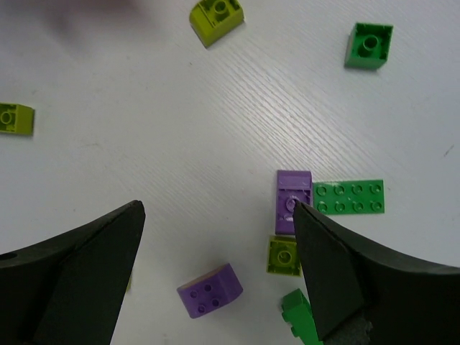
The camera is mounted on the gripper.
Question: To line the curved green lego located at (214,18) up vertically with the small green square brick located at (368,49) in the picture, must the curved green lego located at (214,18) slide to the left?
A) no
B) yes
Answer: A

Question: If you tore the picture into two strips with a vertical tear separating the small green square brick located at (368,49) from the purple plastic brick located at (211,291), which strip would the small green square brick located at (368,49) be on, the right or left strip?
A) left
B) right
Answer: B

Question: Should the camera pan left to bring the dark green studded plastic brick located at (342,197) to the centre of the shot?
A) yes
B) no
Answer: B

Question: From the camera, which is not to the right of the other, the curved green lego located at (214,18) or the dark green studded plastic brick located at (342,197)?
A) the curved green lego
B) the dark green studded plastic brick
Answer: A

